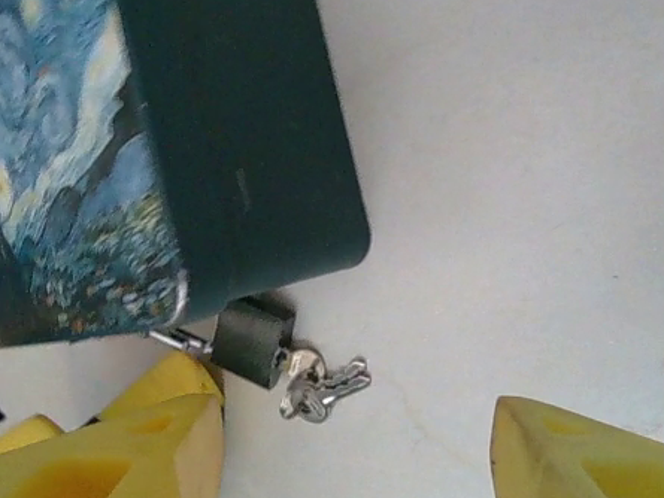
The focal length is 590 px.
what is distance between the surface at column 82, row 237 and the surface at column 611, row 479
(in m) roughly 0.15 m
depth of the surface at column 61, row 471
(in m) roughly 0.07 m
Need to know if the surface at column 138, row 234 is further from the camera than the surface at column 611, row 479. yes
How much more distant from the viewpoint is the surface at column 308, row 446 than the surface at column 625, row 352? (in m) roughly 0.09 m
